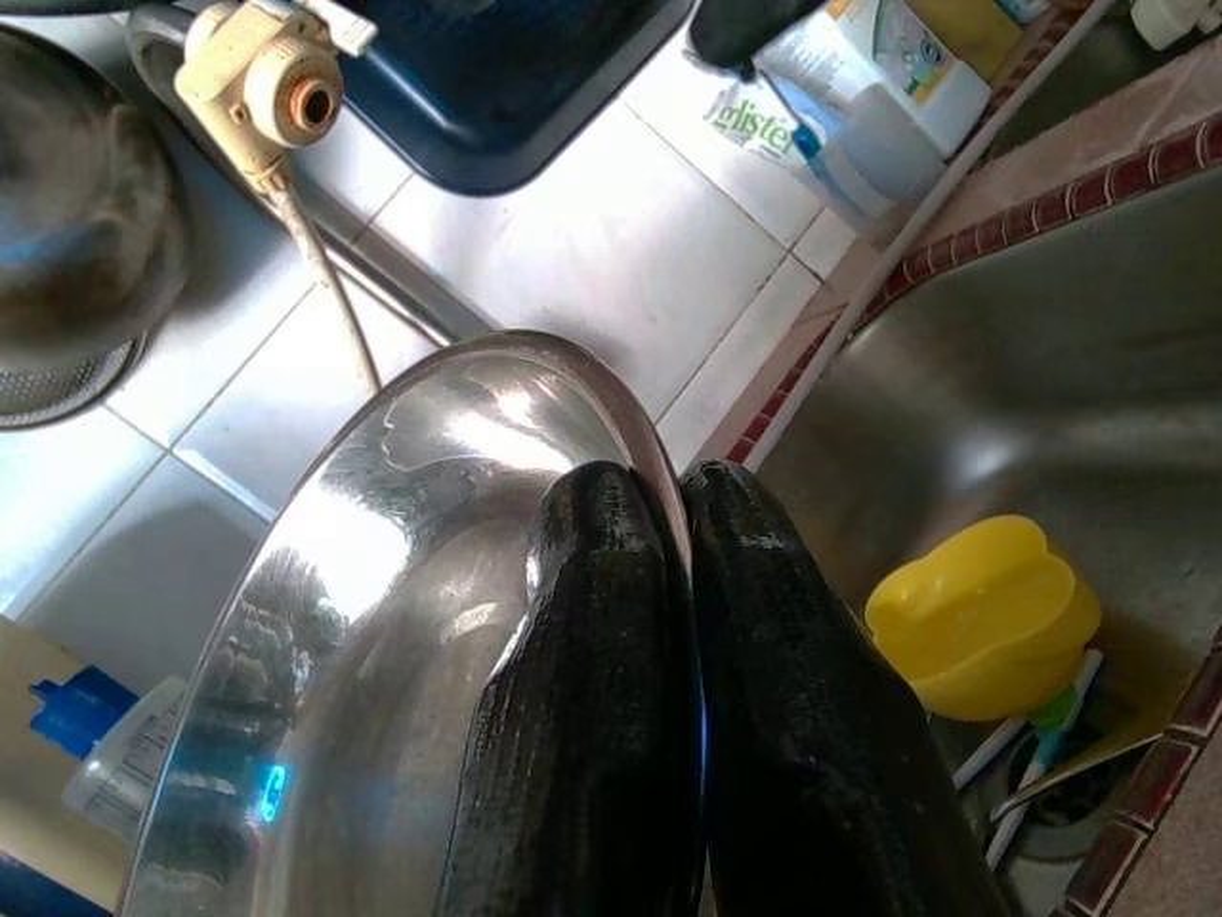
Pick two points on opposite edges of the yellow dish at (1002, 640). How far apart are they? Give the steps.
True span: about 9.8 cm
Opposite edges: (931, 553), (1049, 698)
Span in the image = sqrt((1049 - 931)^2 + (698 - 553)^2) = 187 px
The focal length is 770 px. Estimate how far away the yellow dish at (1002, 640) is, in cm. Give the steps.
Distance from the camera = focal length * true span / span in the image = 770 * 9.8 / 187 = 40.4 cm
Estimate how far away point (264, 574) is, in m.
0.209
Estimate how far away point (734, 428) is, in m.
0.531
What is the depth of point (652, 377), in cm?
55.8
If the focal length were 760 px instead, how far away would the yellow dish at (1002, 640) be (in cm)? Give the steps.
Distance from the camera = focal length * true span / span in the image = 760 * 9.8 / 187 = 39.8 cm
